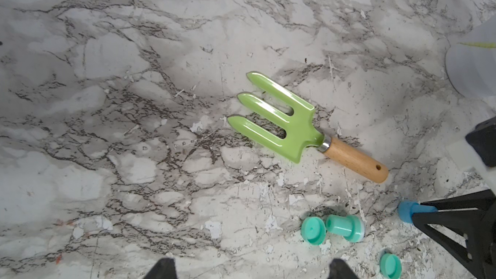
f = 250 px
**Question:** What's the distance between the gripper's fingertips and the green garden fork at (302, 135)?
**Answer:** ~19.5 cm

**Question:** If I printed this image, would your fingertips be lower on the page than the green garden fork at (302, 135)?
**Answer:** yes

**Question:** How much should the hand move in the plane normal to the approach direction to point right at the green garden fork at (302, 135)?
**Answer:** right: 6.0 cm; down: 4.3 cm

